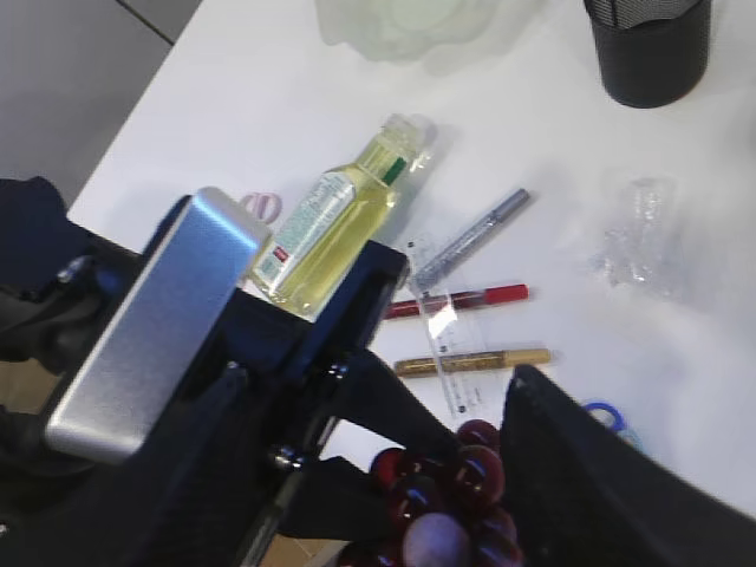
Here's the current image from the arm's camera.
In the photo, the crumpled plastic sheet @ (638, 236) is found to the right of the gripper.
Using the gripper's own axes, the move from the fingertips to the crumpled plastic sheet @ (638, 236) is 20.9 cm right, 9.6 cm down and 31.2 cm forward.
